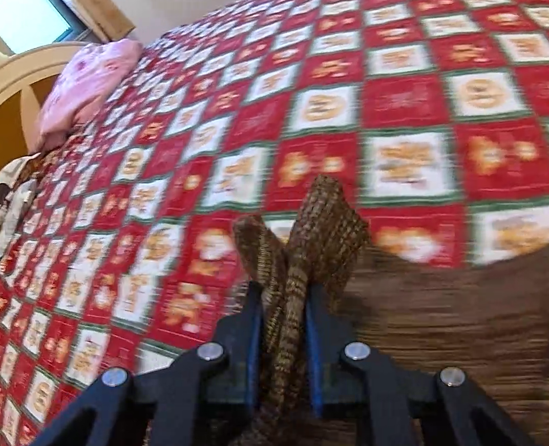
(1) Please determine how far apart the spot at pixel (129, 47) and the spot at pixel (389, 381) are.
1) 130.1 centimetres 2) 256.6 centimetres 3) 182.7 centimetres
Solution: 1) 130.1 centimetres
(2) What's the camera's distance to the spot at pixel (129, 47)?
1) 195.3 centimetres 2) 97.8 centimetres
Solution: 2) 97.8 centimetres
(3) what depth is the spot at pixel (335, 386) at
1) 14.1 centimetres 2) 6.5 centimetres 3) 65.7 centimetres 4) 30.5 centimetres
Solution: 2) 6.5 centimetres
